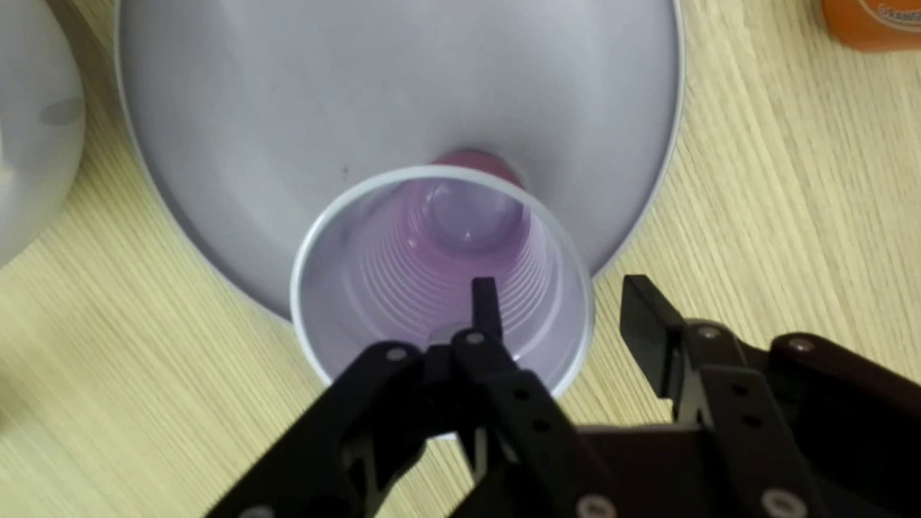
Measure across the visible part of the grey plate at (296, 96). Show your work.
True size ≈ 26.4 cm
Edge pixels: (142, 159), (667, 159)
Size in pixels = 667 − 142 = 525 px
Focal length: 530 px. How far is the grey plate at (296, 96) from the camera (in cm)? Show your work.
Depth = focal length × true size ÷ size in pixels = 530 × 26.4 ÷ 525 = 26.7 cm
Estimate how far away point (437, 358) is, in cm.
12.7
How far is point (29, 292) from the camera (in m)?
0.32
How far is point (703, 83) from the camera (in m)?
0.24
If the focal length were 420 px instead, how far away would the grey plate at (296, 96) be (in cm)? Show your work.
Depth = focal length × true size ÷ size in pixels = 420 × 26.4 ÷ 525 = 21.1 cm
